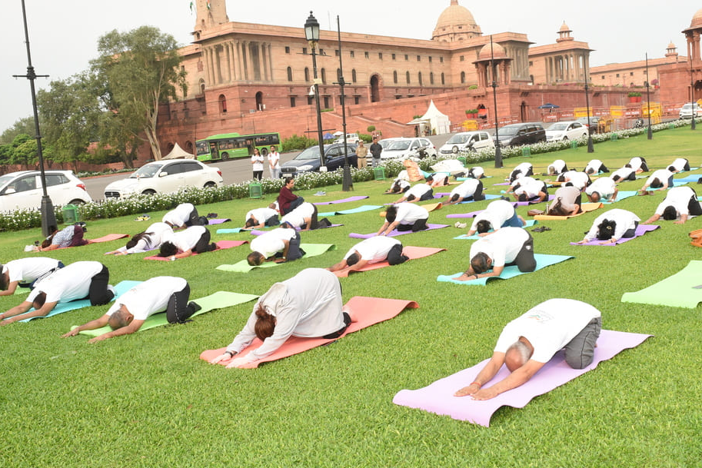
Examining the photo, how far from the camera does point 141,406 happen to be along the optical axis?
5.59 meters

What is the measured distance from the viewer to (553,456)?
14.0 feet

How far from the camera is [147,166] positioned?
75.6 feet

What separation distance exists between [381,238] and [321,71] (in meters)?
69.0

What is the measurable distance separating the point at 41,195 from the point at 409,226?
10.8m

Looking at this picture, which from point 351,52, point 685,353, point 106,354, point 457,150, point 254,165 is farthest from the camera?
point 351,52

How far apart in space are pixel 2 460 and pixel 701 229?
365 inches

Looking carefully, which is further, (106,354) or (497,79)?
(497,79)

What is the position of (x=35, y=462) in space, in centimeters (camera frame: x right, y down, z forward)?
(-204, 147, 477)

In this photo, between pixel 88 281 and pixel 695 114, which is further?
pixel 695 114

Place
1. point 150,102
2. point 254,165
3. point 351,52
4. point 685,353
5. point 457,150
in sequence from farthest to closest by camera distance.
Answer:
point 351,52 → point 150,102 → point 457,150 → point 254,165 → point 685,353

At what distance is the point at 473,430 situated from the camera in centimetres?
467

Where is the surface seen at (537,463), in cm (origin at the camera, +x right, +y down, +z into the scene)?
(107, 132, 419)

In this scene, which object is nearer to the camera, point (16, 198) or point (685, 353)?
point (685, 353)

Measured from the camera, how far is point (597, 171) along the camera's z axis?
66.9 ft

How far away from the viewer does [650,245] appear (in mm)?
10499

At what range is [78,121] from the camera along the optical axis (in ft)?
192

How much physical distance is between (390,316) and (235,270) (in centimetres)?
401

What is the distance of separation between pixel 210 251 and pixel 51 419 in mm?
7499

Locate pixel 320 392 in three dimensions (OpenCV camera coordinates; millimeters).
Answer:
(-234, 1207, 5599)

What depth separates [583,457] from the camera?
423 centimetres

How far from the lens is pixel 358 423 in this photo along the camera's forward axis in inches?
196

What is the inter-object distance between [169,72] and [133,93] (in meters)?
4.01
